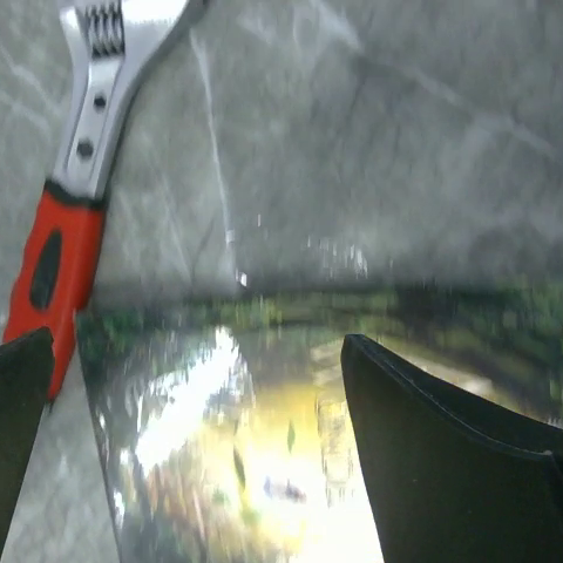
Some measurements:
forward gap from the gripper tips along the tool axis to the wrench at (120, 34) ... 124 mm
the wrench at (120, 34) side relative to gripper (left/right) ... left
